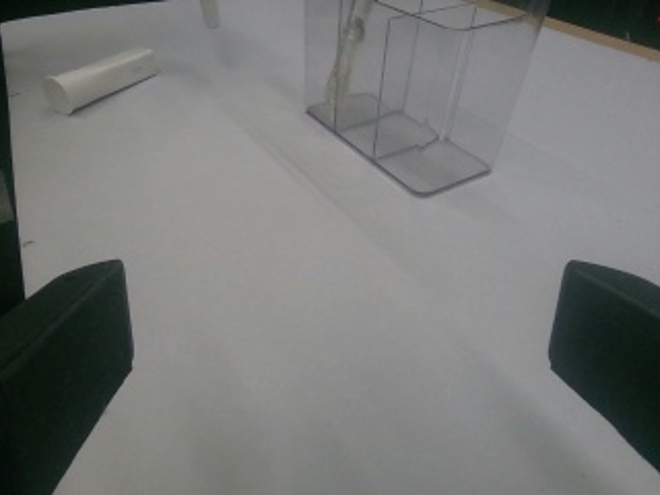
How wide do my fingers need to spread to hold the white tube @ 79,87 in millimeters?

about 24 mm

What's the camera depth reading for the white tube @ 79,87 in millimeters?

about 316 mm

